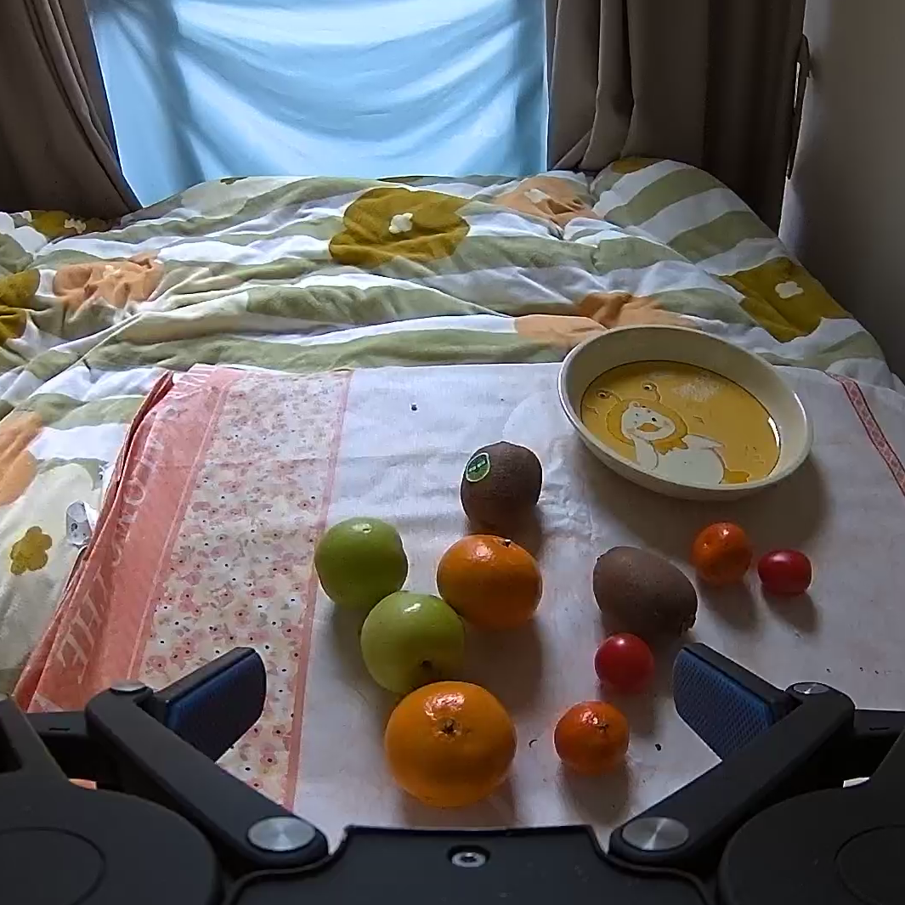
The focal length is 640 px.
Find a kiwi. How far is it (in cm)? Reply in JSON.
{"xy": [641, 591], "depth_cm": 33.4}
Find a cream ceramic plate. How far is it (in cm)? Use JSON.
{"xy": [679, 411], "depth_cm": 47.6}
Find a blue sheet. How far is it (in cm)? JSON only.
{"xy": [410, 65], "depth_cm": 128.1}
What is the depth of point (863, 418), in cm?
47.9
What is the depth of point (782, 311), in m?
0.910
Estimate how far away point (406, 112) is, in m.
1.367
